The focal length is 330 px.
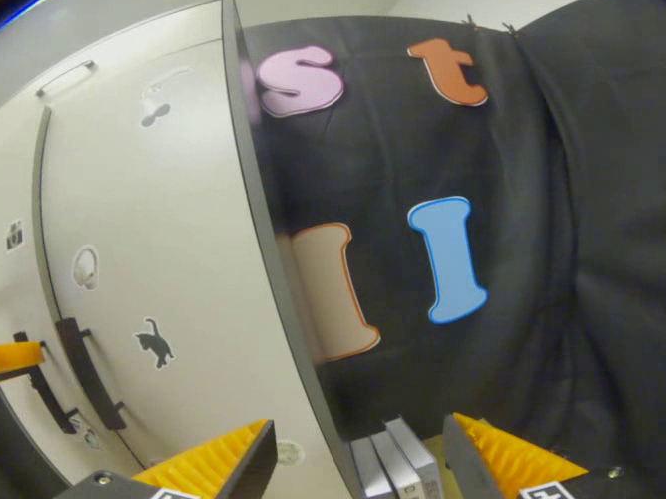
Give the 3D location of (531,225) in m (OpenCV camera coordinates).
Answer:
(0.457, -0.079, 0.643)

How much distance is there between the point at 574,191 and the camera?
62.5 centimetres

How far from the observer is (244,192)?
295mm

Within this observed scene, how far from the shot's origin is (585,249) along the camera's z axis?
0.623 meters

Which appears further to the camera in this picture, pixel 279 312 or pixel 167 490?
pixel 279 312

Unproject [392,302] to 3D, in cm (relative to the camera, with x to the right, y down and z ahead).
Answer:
(12.6, 12.6, 65.5)

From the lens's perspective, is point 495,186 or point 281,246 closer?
point 281,246

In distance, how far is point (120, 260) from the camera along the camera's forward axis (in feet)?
0.883

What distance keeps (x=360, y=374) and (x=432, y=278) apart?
0.288 metres

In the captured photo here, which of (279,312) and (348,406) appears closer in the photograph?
(279,312)

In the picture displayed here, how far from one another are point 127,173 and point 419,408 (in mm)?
805

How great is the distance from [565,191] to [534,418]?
0.800 metres

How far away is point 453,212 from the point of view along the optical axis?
0.652 metres

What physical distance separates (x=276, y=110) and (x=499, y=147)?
20.08 inches

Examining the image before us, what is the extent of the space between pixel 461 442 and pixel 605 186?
78.4cm

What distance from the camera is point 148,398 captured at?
0.861ft

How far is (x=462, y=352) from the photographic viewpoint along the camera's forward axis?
69.1 centimetres

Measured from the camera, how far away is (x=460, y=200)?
653 millimetres

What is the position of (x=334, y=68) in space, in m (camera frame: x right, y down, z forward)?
(-0.005, -0.485, 0.642)

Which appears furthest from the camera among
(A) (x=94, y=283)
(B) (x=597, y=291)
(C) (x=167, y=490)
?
(B) (x=597, y=291)

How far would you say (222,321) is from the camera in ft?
0.929

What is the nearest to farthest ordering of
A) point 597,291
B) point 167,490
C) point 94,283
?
point 167,490 < point 94,283 < point 597,291

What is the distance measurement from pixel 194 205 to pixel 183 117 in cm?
11.4
